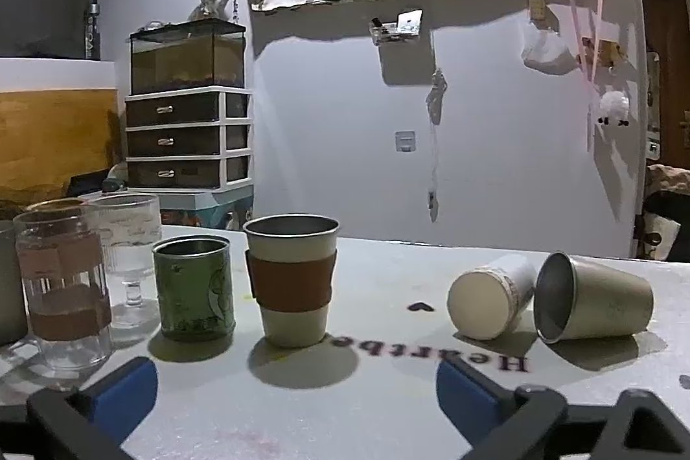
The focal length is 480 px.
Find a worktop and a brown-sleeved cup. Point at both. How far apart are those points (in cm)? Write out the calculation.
Worktop: pixel (356, 416), depth ~ 31.4 cm
Brown-sleeved cup: pixel (291, 289), depth ~ 39.9 cm
Gap in the image plane ~ 9.2 cm
Depth gap = 39.9 - 31.4 = 8.5 cm
Total distance = sqrt(gap in the image plane**2 + depth gap**2) = sqrt(9.2**2 + 8.5**2) = 12.5 cm
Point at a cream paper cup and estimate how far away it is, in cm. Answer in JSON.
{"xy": [486, 302], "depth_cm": 40.0}
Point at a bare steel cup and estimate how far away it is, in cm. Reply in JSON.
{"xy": [593, 306], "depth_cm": 35.4}
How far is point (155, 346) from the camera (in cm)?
41.9
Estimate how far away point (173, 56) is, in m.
1.29
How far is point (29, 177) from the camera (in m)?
1.30
